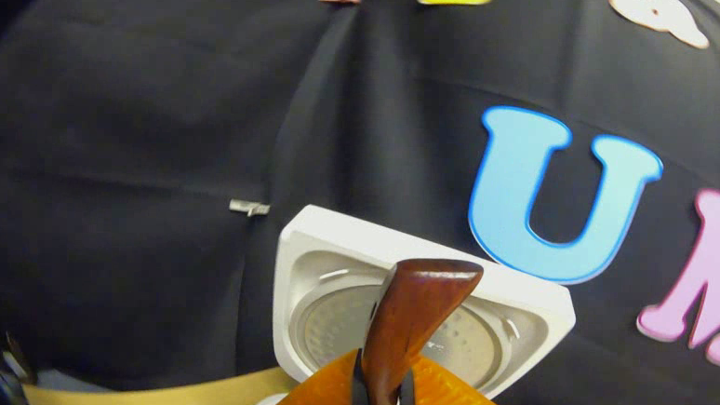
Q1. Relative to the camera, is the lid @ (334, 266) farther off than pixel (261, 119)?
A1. no

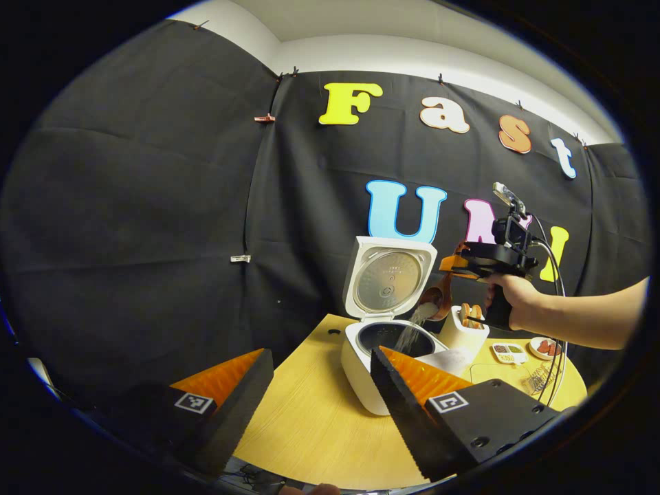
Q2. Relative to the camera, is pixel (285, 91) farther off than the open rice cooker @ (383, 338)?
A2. yes

